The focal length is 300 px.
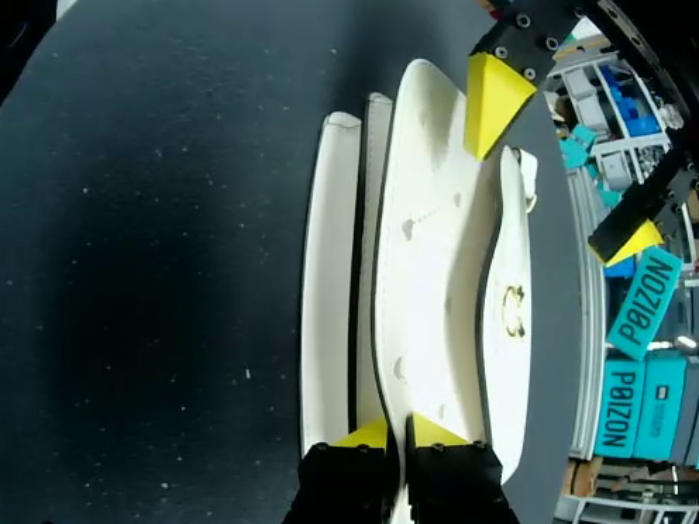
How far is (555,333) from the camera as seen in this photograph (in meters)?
0.310

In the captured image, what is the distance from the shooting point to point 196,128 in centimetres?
10.7

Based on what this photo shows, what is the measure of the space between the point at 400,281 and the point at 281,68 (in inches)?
5.11

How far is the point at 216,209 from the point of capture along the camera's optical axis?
0.110 metres

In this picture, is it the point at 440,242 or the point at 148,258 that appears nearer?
the point at 148,258

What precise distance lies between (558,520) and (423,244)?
11.518 feet

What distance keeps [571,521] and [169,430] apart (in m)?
3.404

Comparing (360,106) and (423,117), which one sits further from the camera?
(360,106)

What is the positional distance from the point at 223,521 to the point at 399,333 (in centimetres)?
11.2

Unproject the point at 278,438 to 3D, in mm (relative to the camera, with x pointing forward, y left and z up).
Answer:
(107, 33, -72)

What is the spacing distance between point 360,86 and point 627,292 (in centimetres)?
94.2

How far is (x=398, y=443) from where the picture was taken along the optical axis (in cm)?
8.2

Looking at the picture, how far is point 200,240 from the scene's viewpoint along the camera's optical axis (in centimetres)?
10.5

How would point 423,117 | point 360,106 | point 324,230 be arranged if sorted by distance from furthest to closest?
point 360,106
point 324,230
point 423,117

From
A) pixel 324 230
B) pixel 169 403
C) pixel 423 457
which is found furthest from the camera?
pixel 324 230

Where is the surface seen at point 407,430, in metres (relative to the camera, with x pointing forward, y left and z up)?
(0.087, -0.018, -0.056)

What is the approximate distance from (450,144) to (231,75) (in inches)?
4.37

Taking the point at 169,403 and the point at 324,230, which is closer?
the point at 169,403

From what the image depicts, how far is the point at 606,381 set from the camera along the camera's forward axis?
0.624 meters

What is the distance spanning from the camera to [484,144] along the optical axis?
93 millimetres

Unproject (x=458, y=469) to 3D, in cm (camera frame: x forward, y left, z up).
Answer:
(6.0, -2.7, -5.4)

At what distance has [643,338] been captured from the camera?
535 millimetres

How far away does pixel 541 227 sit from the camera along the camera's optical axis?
12.31 inches
